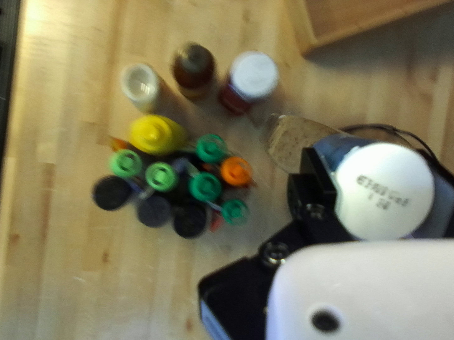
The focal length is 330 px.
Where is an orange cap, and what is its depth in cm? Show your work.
Location: (235, 169)
Edges: (220, 171), (251, 171)
Apparent size = 251 − 220 = 31 px
Physical size ≈ 3.5 cm
Distance = focal length × physical size ÷ apparent size = 330 × 3.5 ÷ 31 = 37.3 cm
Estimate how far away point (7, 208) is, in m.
0.497
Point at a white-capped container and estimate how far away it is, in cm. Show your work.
Location: (141, 82)
Edges: (126, 67), (158, 103)
Apparent size = √((158 − 126)² + (103 − 67)²) = 48 px
Physical size ≈ 5.4 cm
Distance = focal length × physical size ÷ apparent size = 330 × 5.4 ÷ 48 = 37.1 cm
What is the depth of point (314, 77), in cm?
53.6
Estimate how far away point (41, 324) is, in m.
0.509
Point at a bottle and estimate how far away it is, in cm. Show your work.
Location: (252, 80)
Edges: (231, 65), (263, 100)
Apparent size = √((263 − 231)² + (100 − 65)²) = 47 px
Physical size ≈ 5.4 cm
Distance = focal length × physical size ÷ apparent size = 330 × 5.4 ÷ 47 = 37.9 cm
